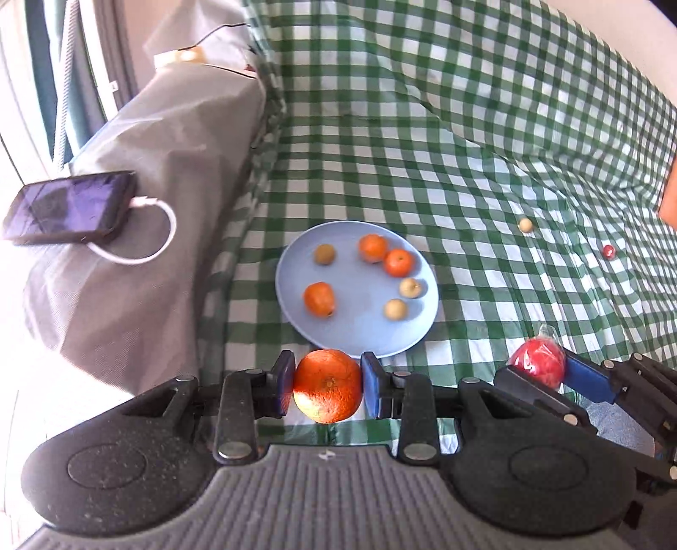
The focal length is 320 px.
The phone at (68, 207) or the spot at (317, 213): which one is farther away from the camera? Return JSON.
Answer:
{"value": "spot at (317, 213)"}
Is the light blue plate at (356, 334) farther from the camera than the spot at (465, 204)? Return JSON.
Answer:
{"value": false}
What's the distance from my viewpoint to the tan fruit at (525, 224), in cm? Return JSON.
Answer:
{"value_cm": 48.1}
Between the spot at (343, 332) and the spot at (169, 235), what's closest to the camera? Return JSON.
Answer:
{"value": "spot at (169, 235)"}
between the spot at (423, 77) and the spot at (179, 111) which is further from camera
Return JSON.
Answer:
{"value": "spot at (423, 77)"}
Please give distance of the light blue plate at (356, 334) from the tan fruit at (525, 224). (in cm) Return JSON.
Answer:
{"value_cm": 38.6}
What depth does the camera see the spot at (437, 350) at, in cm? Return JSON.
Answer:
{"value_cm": 35.1}
